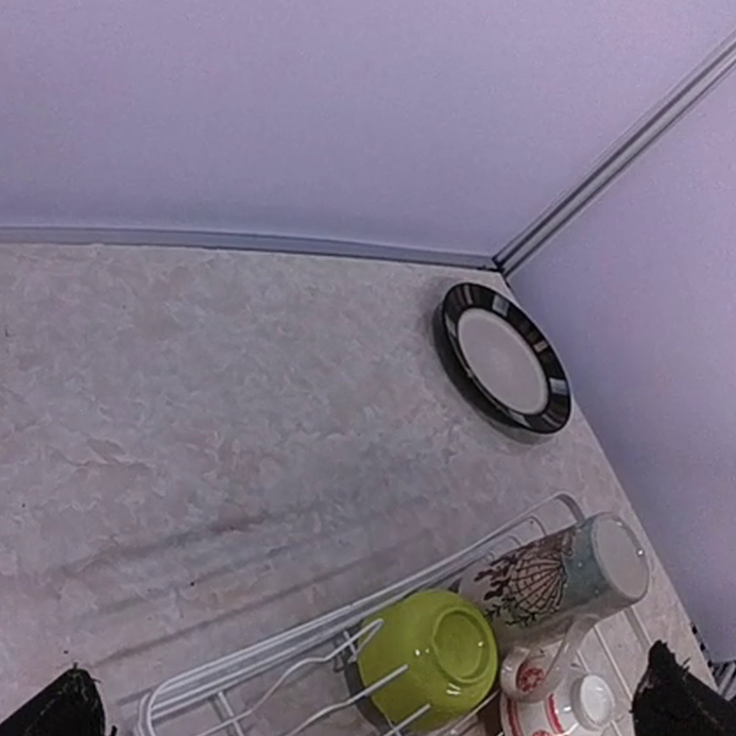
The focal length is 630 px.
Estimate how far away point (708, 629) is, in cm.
79.2
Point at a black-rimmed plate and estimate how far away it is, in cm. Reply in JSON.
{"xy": [502, 352], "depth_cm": 80.9}
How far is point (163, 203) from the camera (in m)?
0.568
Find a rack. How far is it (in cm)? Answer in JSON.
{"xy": [270, 731], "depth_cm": 37.6}
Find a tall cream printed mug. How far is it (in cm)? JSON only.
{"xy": [553, 588], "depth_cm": 43.0}
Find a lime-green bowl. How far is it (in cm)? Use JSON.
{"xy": [435, 634], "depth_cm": 40.4}
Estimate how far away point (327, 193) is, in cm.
67.1
